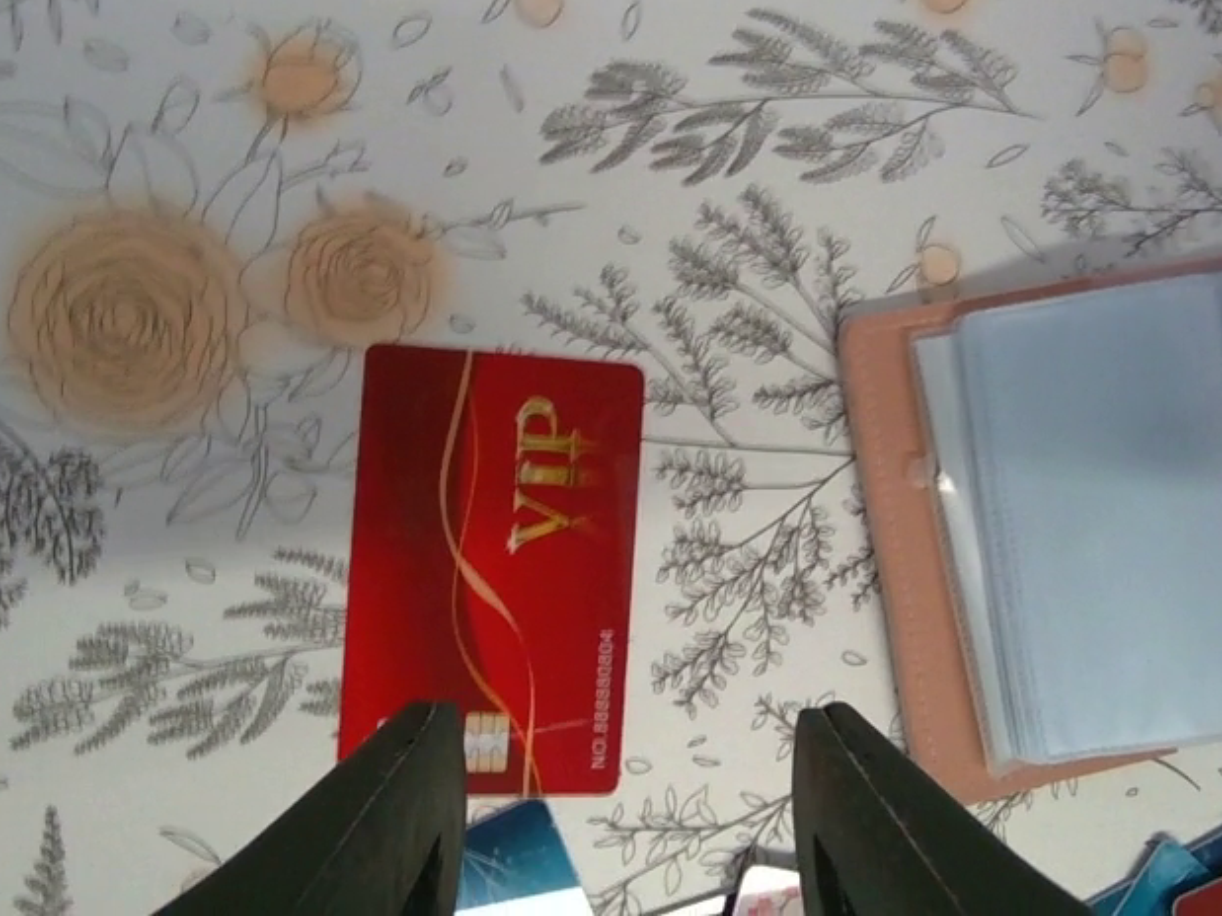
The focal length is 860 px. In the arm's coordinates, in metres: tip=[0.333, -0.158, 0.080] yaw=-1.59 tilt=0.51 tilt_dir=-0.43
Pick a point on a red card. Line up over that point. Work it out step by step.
Red card: at (500, 433)
Going straight down, the gripper lands at: (553, 628)
Error right in the image: about -0.010 m
Error up in the image: about 0.038 m
Image right, in the arm's axes = (cos(yaw), sin(yaw)) = (cos(-1.59), sin(-1.59)) = (-0.019, -1.000)
Image up, in the arm's axes = (-sin(yaw), cos(yaw)) = (1.000, -0.019)
Move = error right * image right + error up * image up = -0.010 * (-0.019, -1.000) + 0.038 * (1.000, -0.019) = (0.038, 0.009) m
New position = tip + move = (0.333, -0.158) + (0.038, 0.009) = (0.371, -0.149) m
Distance to move = sqrt(0.038^2 + 0.009^2) = 0.039 m
Already lined up (within 0.02 m)? 0.039 >= 0.02, so no
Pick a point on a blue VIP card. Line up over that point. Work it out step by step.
Blue VIP card: at (518, 867)
Going straight down, the gripper lands at: (553, 628)
Error right in the image: about -0.007 m
Error up in the image: about -0.046 m
Image right, in the arm's axes = (cos(yaw), sin(yaw)) = (cos(-1.59), sin(-1.59)) = (-0.019, -1.000)
Image up, in the arm's axes = (-sin(yaw), cos(yaw)) = (1.000, -0.019)
Move = error right * image right + error up * image up = -0.007 * (-0.019, -1.000) + (-0.046) * (1.000, -0.019) = (-0.046, 0.008) m
New position = tip + move = (0.333, -0.158) + (-0.046, 0.008) = (0.287, -0.150) m
Distance to move = sqrt((-0.046)^2 + 0.008^2) = 0.047 m
Already lined up (within 0.02 m)? 0.047 >= 0.02, so no
